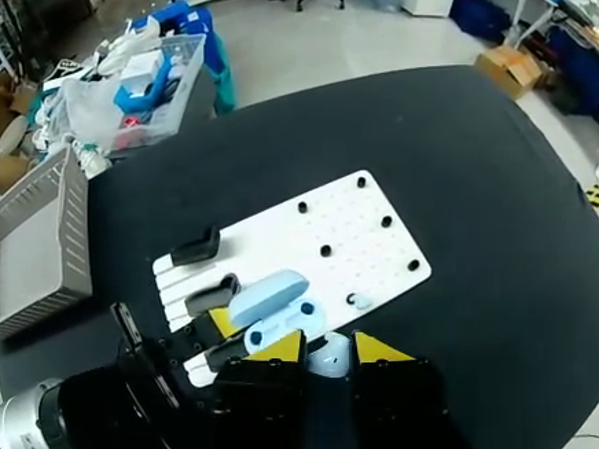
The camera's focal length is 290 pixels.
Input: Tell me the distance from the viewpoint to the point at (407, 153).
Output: It's about 0.387 meters away.
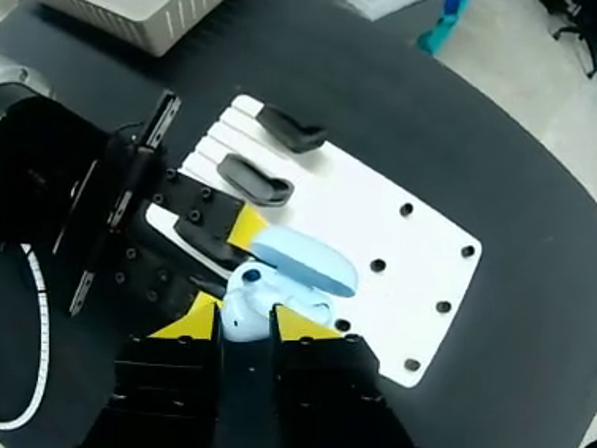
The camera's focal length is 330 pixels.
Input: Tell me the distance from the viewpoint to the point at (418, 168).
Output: It's about 0.333 meters away.
